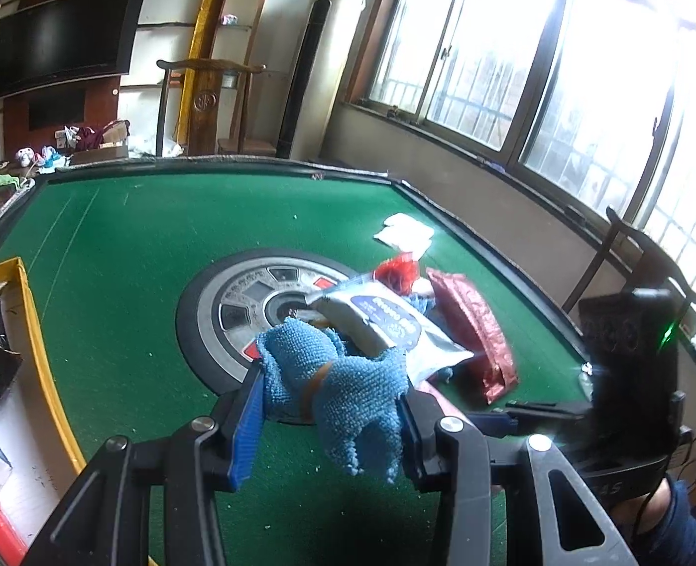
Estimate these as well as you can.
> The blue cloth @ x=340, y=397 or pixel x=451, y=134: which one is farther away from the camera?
Pixel x=451, y=134
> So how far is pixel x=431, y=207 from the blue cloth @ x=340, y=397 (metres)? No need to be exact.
0.7m
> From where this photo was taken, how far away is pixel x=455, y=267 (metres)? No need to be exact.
0.5m
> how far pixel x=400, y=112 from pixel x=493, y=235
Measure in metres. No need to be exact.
1.0m
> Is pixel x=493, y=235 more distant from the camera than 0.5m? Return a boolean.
True
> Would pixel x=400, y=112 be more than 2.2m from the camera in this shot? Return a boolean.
False
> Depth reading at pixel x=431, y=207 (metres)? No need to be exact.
0.7m
